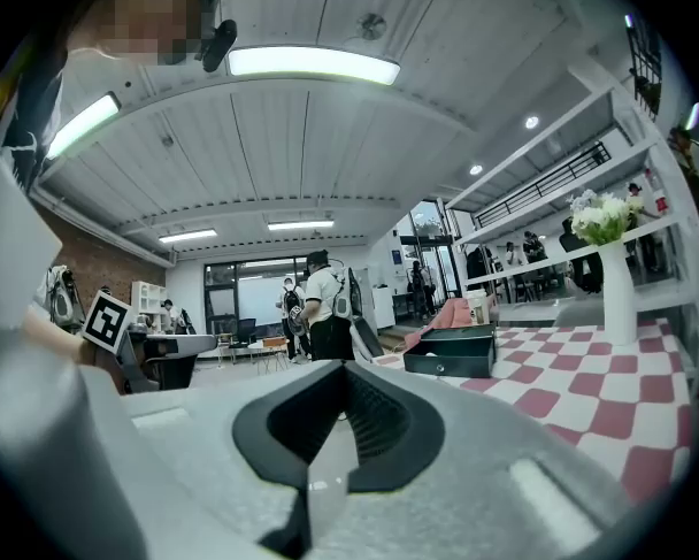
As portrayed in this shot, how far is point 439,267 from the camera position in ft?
19.638

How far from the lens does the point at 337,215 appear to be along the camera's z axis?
3615 millimetres

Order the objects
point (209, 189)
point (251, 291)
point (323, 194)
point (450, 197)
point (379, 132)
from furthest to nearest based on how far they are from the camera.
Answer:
point (450, 197)
point (251, 291)
point (323, 194)
point (209, 189)
point (379, 132)

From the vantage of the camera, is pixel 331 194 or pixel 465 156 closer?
pixel 465 156

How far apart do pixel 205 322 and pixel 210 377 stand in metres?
2.034

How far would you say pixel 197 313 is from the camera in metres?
3.587

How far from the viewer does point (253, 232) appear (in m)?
3.662

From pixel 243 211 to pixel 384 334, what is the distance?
154.12 inches

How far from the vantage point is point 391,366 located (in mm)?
553

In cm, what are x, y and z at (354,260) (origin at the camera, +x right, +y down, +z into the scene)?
(14.7, -56.2, 494.4)

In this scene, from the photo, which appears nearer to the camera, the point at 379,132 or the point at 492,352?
the point at 492,352

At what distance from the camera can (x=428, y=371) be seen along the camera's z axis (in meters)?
0.434

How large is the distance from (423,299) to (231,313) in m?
5.288

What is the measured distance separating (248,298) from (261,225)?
2.053m

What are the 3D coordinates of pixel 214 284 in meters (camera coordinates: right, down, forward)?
(-3.749, 0.149, 4.095)

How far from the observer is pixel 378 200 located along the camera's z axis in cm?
319.6

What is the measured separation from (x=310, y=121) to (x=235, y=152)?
0.993 m

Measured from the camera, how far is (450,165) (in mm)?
2029

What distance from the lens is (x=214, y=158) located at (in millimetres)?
1523

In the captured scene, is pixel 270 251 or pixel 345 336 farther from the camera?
pixel 270 251

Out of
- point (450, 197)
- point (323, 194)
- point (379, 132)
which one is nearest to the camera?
point (379, 132)

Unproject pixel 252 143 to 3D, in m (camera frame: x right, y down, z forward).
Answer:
(-1.118, -1.580, 1.520)

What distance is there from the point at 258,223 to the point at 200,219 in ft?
3.956
